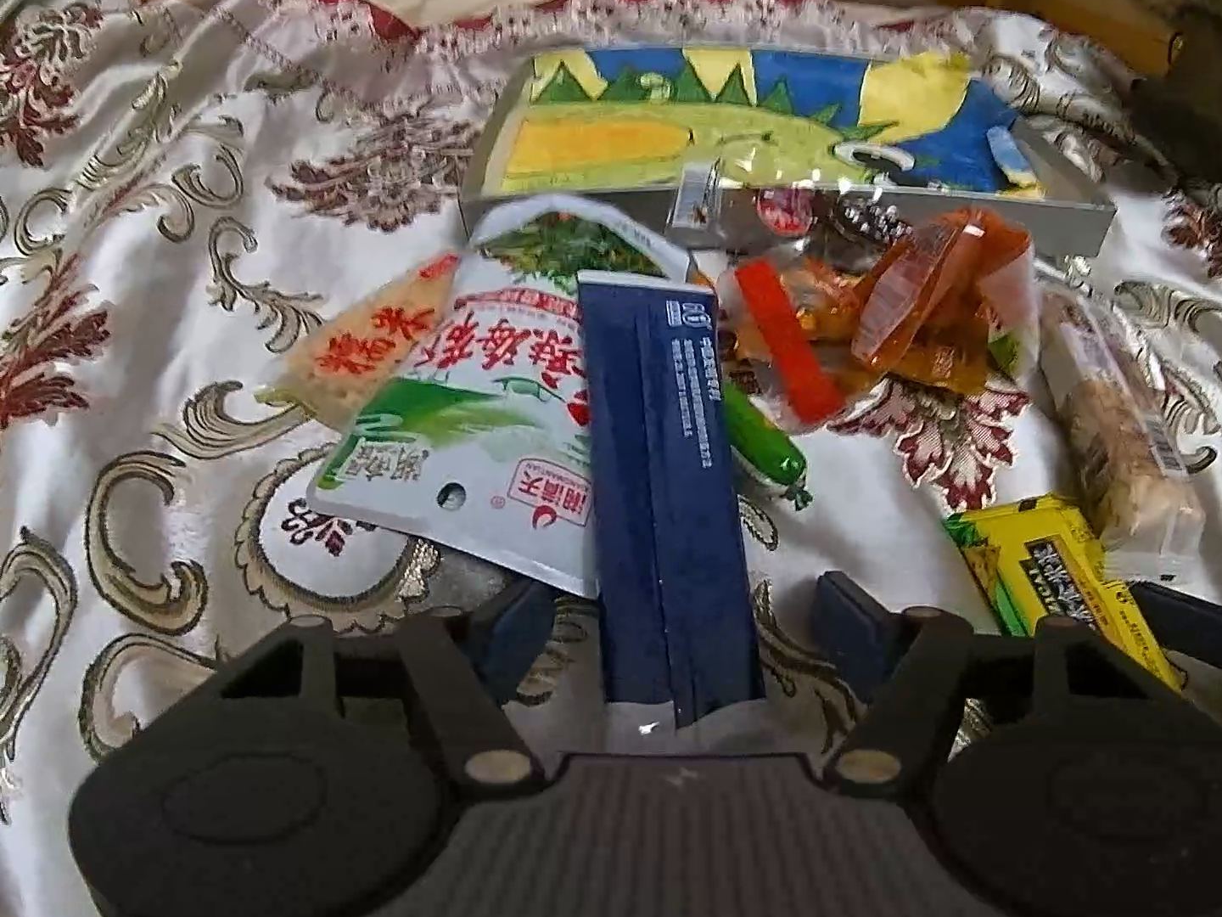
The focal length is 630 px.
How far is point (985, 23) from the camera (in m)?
0.447
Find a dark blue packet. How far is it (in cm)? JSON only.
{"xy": [681, 641], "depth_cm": 13.4}
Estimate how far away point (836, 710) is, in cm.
13.6
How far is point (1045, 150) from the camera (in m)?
0.337
